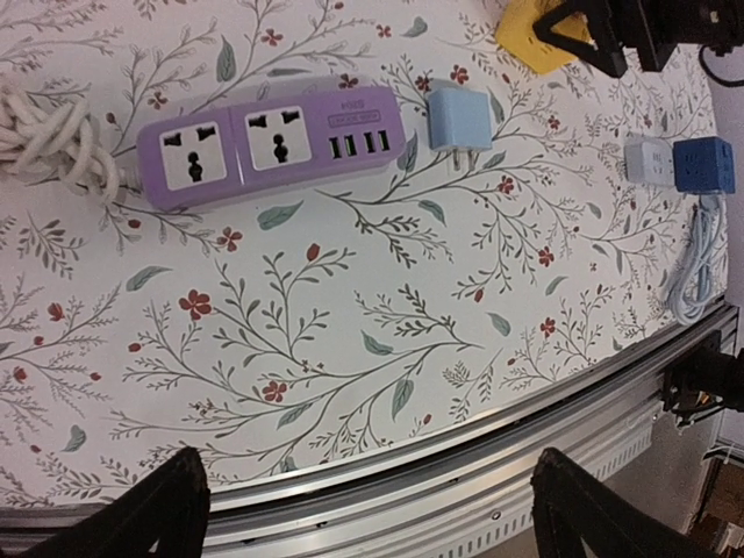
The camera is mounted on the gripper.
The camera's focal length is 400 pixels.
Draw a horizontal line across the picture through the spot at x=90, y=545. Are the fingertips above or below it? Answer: above
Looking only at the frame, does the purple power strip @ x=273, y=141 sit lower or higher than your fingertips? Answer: higher
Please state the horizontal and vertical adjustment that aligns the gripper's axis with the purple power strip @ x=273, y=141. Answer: left 5.4 cm, up 6.5 cm
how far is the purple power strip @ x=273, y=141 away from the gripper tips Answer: 18.2 cm
